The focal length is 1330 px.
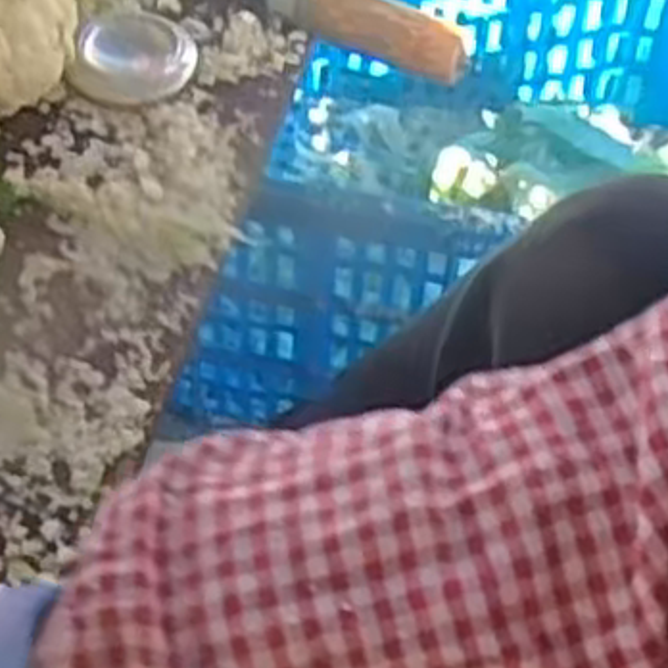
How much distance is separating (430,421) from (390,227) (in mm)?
379

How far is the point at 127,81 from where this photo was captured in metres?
0.601

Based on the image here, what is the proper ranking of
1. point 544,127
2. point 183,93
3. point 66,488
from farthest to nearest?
point 544,127, point 183,93, point 66,488

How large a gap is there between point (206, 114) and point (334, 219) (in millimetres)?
113

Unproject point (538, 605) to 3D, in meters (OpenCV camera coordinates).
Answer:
(0.046, 0.061, 0.300)

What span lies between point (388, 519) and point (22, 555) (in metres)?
0.215

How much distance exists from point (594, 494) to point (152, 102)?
359 millimetres

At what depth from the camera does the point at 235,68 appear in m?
0.630

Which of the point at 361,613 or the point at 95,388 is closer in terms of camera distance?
the point at 361,613

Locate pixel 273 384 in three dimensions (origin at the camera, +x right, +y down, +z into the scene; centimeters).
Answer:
(-4.0, 3.3, 87.2)

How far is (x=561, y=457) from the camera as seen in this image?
0.310 metres

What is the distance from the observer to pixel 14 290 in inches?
21.42

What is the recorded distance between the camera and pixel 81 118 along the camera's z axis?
23.59 inches

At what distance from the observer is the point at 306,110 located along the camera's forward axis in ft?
3.506

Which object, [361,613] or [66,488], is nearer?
[361,613]

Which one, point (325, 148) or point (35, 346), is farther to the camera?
point (325, 148)

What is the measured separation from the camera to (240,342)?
838 millimetres

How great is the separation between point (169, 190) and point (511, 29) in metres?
0.504

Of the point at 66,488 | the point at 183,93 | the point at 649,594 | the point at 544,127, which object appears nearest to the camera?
the point at 649,594

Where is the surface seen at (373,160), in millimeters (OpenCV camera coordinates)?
(31, -137, 1050)

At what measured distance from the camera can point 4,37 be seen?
22.00 inches

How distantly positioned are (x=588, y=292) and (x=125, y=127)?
231 mm

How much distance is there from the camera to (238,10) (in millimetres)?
646
